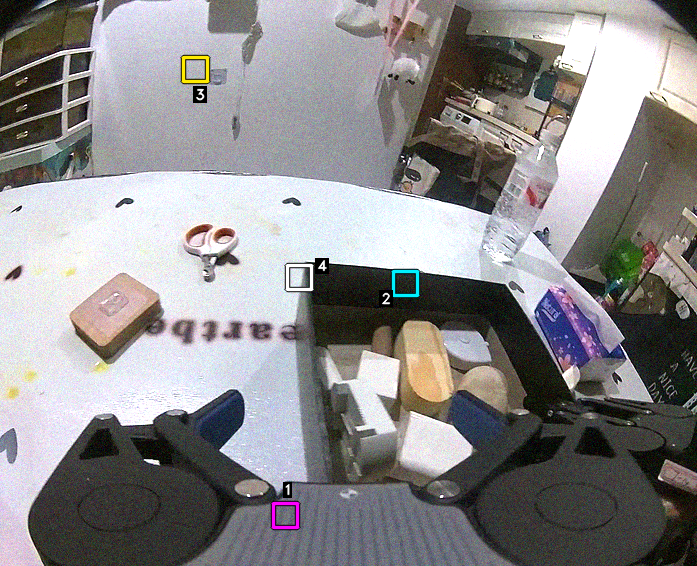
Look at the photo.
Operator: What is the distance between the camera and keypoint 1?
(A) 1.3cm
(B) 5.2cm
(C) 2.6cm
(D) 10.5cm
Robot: B
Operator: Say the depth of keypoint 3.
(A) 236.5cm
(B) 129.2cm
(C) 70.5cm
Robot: C
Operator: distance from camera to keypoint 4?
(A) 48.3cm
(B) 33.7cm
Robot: B
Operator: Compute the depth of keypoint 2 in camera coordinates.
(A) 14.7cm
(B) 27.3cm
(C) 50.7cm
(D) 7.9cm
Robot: B
